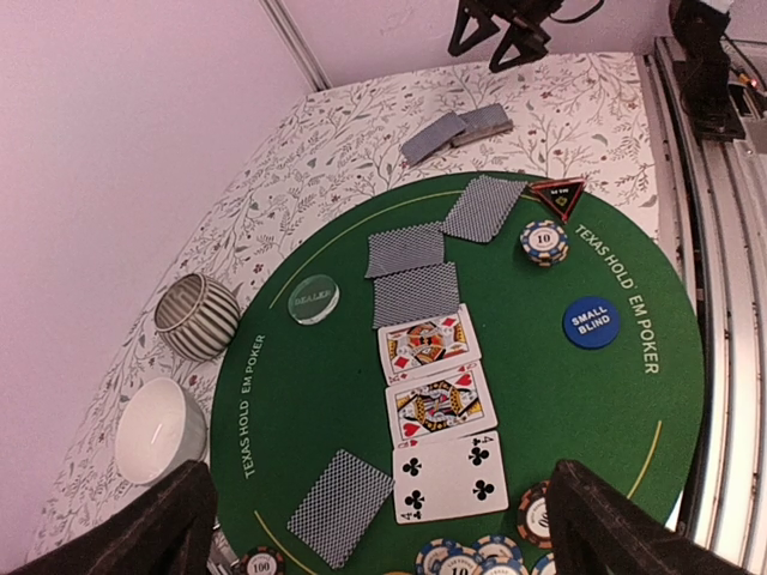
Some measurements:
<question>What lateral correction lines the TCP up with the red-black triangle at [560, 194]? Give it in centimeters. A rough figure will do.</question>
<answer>Approximately 18cm to the right.</answer>
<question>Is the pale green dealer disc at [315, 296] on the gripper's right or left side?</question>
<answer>From what I can see, left.</answer>
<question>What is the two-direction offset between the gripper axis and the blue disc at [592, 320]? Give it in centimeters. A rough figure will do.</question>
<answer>To center the blue disc at [592, 320] on the tool axis, the gripper moves 17cm to the right and 7cm down.</answer>
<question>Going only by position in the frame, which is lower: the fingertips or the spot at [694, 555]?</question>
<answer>In the frame, the spot at [694, 555] appears lower than the fingertips.</answer>
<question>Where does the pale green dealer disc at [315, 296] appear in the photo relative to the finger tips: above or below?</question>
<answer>In the photo, the pale green dealer disc at [315, 296] is above the finger tips.</answer>
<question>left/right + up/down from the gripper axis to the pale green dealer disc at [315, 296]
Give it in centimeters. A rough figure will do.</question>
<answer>It's 7cm to the left and 12cm down in the gripper's frame.</answer>
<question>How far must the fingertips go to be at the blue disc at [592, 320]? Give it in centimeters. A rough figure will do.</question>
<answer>Around 27cm to the blue disc at [592, 320].</answer>
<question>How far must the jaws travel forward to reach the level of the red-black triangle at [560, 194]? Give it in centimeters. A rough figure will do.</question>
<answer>That'd be 33cm.</answer>
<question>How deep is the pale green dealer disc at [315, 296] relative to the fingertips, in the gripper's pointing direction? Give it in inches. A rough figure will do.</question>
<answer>Close to 13in.</answer>
